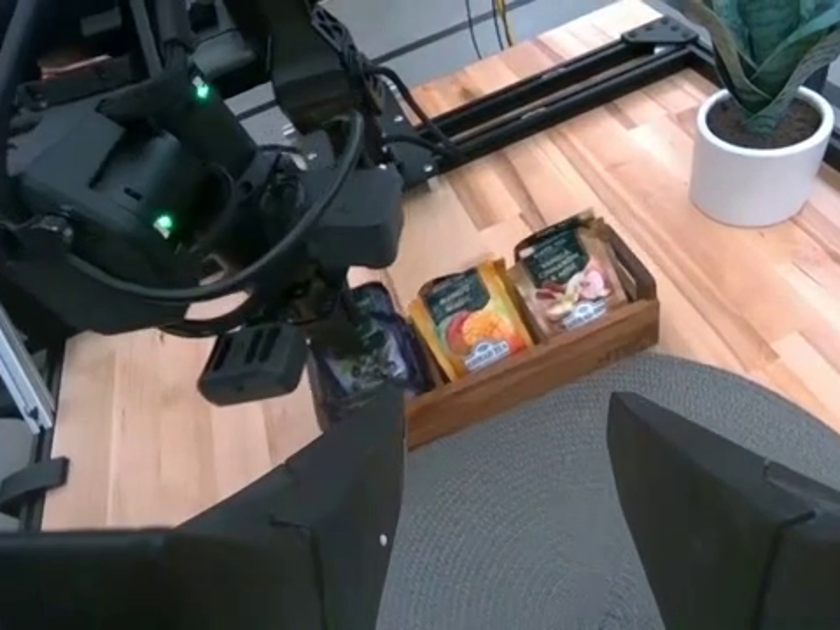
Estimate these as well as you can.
- what's the in-plane offset to the white pot located at (749, 182) from the tool tip's line
(Unit: cm) Positive means right and up.
= +21.3, +0.1
- whats the distance to the narrow wooden tray located at (473, 399) from the gripper fingers
(Unit: cm)
= 29.2
- Along the gripper's pointing direction, would the white pot located at (749, 182) lie beyond a 20 centimetres advance?
= Yep.
